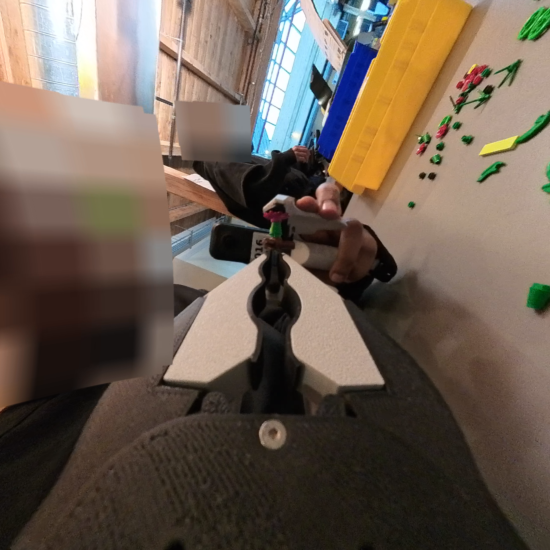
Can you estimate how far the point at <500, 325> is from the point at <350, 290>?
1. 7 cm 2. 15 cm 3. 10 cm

2

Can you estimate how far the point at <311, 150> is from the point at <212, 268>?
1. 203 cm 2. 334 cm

2

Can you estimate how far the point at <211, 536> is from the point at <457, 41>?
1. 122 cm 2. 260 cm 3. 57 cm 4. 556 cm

3

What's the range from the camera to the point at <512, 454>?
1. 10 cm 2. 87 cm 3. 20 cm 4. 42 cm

1

